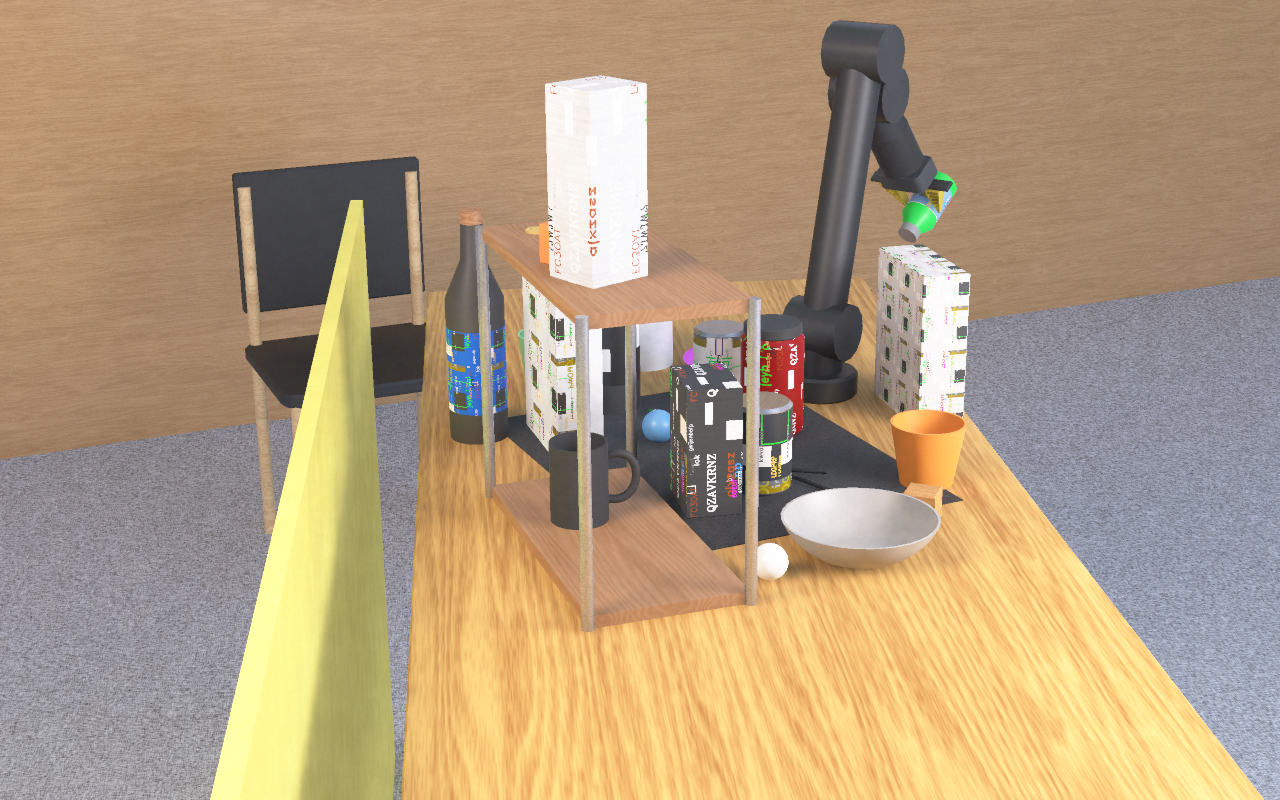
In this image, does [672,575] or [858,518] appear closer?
[672,575]

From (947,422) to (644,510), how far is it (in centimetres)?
40.2

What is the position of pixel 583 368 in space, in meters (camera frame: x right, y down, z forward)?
(-0.054, -0.030, 1.811)

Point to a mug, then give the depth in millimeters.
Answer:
[568,479], 2099 millimeters

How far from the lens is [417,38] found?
4963 millimetres

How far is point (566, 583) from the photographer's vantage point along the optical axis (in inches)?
78.02

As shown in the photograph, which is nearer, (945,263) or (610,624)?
(610,624)

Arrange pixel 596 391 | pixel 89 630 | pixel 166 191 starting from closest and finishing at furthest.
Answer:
pixel 596 391 → pixel 89 630 → pixel 166 191

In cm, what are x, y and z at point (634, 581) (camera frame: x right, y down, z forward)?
(-0.6, 19.2, 198.5)

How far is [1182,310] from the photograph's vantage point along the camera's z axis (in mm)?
6037

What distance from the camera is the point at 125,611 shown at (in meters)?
3.989

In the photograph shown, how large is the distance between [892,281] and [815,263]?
11.2cm

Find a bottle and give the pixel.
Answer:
(469, 343)

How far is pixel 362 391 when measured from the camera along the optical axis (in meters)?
2.862

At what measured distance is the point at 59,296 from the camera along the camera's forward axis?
4791 millimetres

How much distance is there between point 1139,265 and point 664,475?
4.202 meters

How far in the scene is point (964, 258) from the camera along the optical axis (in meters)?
5.872

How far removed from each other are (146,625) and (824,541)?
7.284 ft

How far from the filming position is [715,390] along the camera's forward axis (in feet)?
7.008
